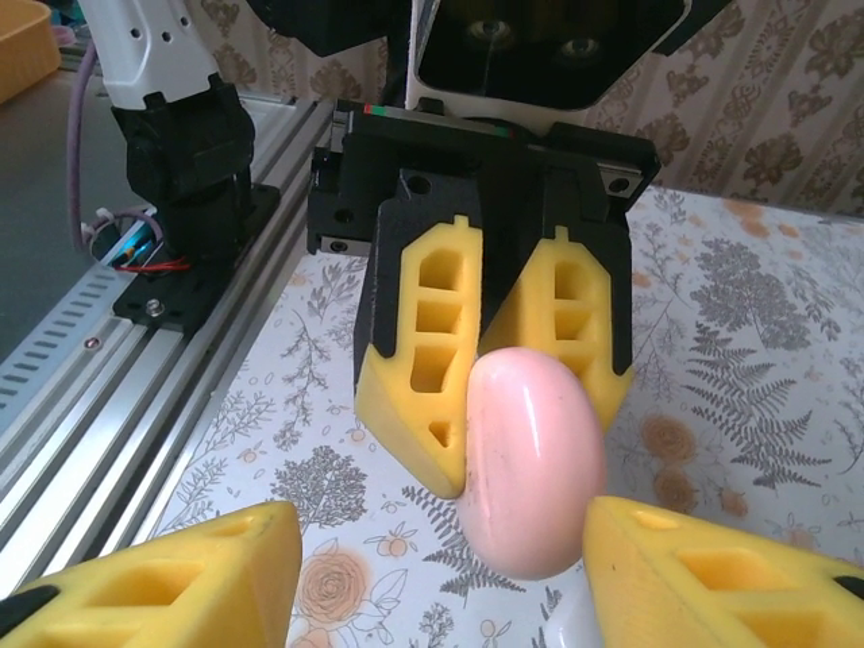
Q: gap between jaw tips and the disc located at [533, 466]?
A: 2.1 centimeters
